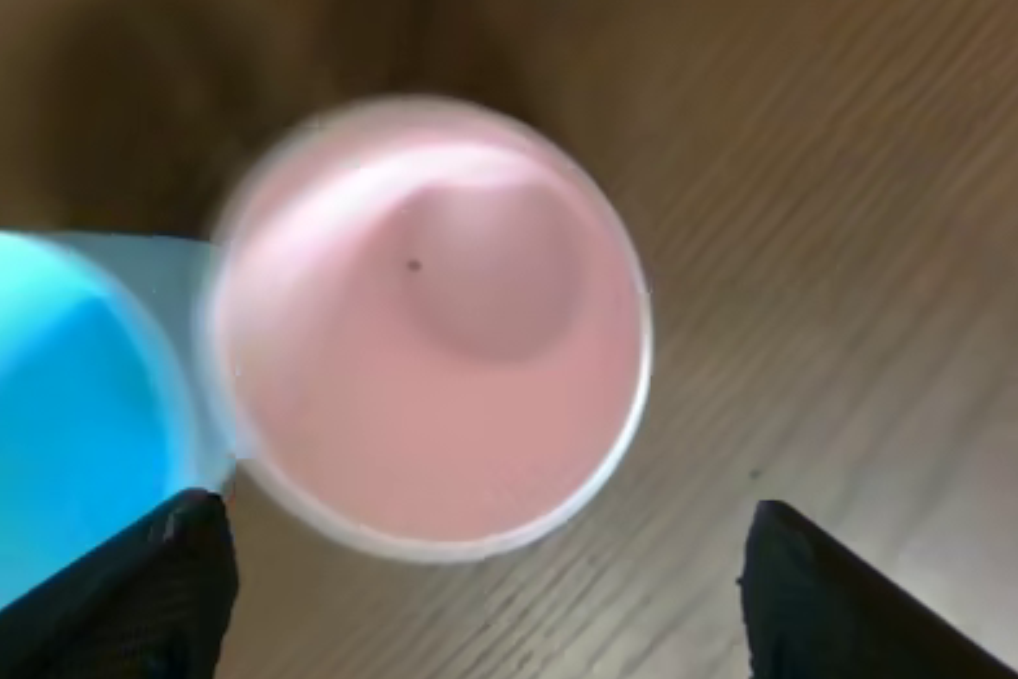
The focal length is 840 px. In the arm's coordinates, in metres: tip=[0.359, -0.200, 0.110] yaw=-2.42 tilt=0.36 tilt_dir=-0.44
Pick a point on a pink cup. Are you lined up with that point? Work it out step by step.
Pink cup: pixel (431, 325)
Where the gripper would land: (545, 361)
Error right in the image: about -0.028 m
Error up in the image: about 0.007 m
Image right, in the arm's axes = (cos(yaw), sin(yaw)) = (cos(-2.42), sin(-2.42)) = (-0.751, -0.661)
Image up, in the arm's axes = (-sin(yaw), cos(yaw)) = (0.661, -0.751)
Move = error right * image right + error up * image up = -0.028 * (-0.751, -0.661) + 0.007 * (0.661, -0.751) = (0.026, 0.013) m
New position = tip + move = (0.359, -0.200) + (0.026, 0.013) = (0.385, -0.187) m
Distance to move = sqrt(0.026^2 + 0.013^2) = 0.029 m
Lined up (within 0.02 m)? 0.029 >= 0.02, so no
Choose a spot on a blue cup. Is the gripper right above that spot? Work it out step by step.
Blue cup: pixel (9, 418)
Where the gripper would land: (545, 361)
Error right in the image: about -0.108 m
Error up in the image: about -0.008 m
Image right, in the arm's axes = (cos(yaw), sin(yaw)) = (cos(-2.42), sin(-2.42)) = (-0.751, -0.661)
Image up, in the arm's axes = (-sin(yaw), cos(yaw)) = (0.661, -0.751)
Move = error right * image right + error up * image up = -0.108 * (-0.751, -0.661) + (-0.008) * (0.661, -0.751) = (0.076, 0.077) m
New position = tip + move = (0.359, -0.200) + (0.076, 0.077) = (0.435, -0.123) m
Distance to move = sqrt(0.076^2 + 0.077^2) = 0.108 m
Lined up (within 0.02 m)? 0.108 >= 0.02, so no
